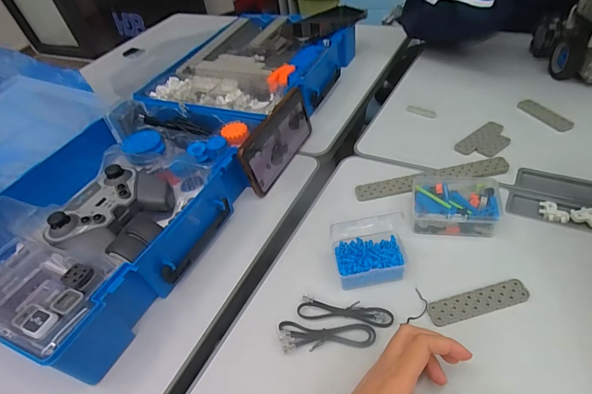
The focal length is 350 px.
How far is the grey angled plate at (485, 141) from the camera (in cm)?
50.2
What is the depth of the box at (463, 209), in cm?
41.7
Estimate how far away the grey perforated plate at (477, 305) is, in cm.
35.3
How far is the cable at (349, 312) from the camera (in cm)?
35.8
